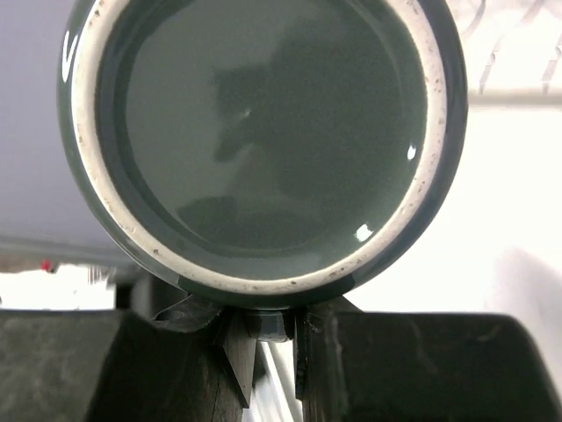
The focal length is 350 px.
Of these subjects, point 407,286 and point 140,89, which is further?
point 407,286

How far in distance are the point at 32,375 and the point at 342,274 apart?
59mm

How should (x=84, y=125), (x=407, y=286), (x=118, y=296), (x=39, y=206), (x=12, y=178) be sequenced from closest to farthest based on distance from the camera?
(x=84, y=125) < (x=407, y=286) < (x=118, y=296) < (x=12, y=178) < (x=39, y=206)

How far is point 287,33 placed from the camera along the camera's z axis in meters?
0.071

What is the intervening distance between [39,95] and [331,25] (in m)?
0.525

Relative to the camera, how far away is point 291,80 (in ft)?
0.240

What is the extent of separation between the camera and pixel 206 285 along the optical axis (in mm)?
79

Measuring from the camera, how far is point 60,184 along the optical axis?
558 mm

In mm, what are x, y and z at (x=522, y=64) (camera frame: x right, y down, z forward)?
(170, -105, 248)

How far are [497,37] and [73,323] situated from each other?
33.7 cm

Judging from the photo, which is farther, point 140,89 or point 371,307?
point 371,307

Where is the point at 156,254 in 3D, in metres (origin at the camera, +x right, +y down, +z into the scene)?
(-0.029, 0.010, 0.077)

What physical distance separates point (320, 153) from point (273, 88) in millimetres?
17

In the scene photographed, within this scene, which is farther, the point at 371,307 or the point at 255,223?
the point at 371,307

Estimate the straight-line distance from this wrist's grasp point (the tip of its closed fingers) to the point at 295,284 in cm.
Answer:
7.2

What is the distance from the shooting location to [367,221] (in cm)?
7.8

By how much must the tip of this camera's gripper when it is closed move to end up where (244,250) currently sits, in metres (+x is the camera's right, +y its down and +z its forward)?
(-0.005, -0.009, -0.069)

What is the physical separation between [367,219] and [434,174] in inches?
0.68

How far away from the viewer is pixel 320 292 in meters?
0.079

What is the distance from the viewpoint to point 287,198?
7.8 cm

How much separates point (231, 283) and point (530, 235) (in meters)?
0.251

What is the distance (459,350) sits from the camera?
1.24 inches

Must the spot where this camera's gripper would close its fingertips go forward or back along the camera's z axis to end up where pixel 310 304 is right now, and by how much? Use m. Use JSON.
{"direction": "back", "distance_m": 0.065}

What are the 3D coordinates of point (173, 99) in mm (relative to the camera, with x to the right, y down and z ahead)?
(-25, -24, 75)

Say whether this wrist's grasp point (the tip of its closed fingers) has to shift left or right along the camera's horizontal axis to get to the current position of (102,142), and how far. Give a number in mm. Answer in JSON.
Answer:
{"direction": "left", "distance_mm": 35}

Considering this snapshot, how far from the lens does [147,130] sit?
0.076 meters

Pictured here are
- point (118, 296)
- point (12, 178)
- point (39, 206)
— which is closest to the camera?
point (118, 296)
